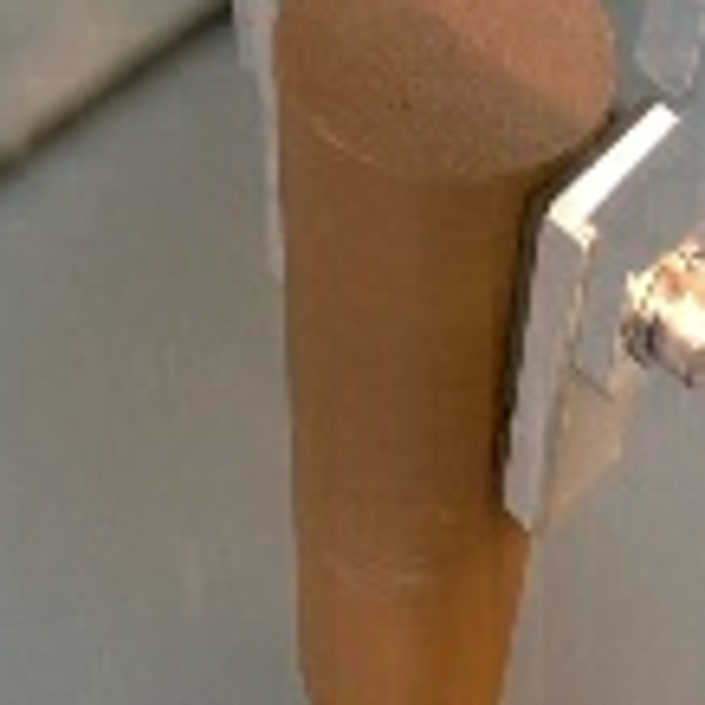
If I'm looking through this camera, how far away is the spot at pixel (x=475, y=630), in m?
0.169 m.
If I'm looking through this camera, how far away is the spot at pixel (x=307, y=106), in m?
0.124 m.
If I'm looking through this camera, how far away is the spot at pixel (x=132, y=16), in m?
0.346 m.
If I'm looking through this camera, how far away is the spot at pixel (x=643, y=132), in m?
0.115 m.
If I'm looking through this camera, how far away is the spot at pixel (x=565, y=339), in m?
0.121 m.
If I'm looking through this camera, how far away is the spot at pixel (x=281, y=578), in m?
0.235 m.
